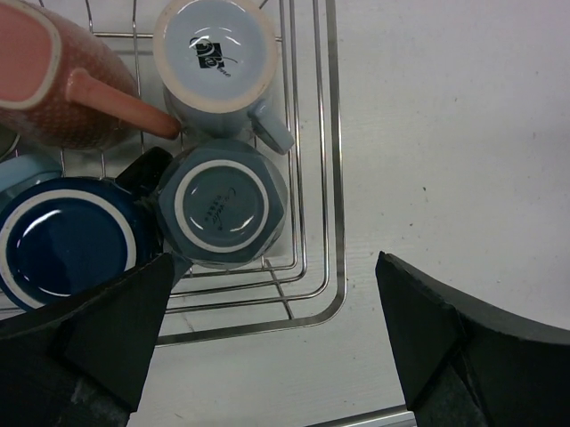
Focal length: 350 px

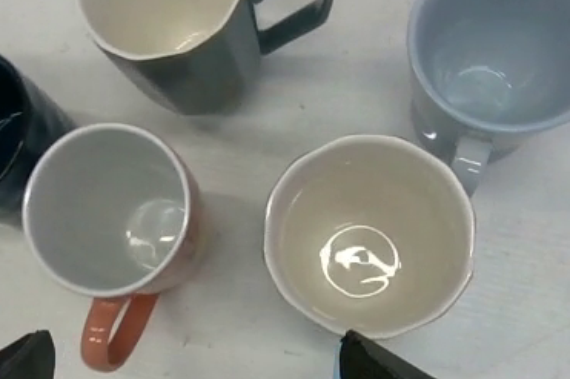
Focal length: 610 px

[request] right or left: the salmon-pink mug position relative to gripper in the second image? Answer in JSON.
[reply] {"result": "left"}
